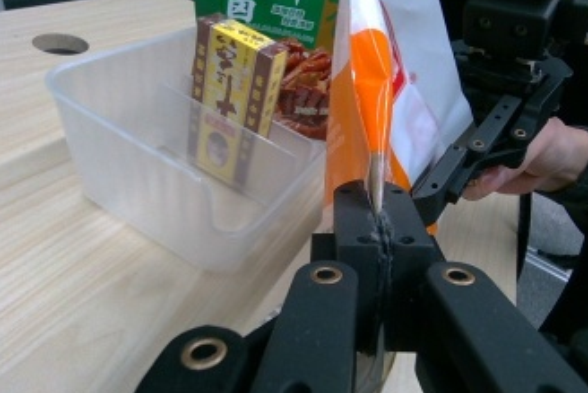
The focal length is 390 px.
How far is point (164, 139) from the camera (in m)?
0.330
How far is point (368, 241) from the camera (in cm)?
8.3
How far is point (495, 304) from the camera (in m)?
0.064
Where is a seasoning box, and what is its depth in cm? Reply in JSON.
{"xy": [239, 58], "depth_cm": 25.8}
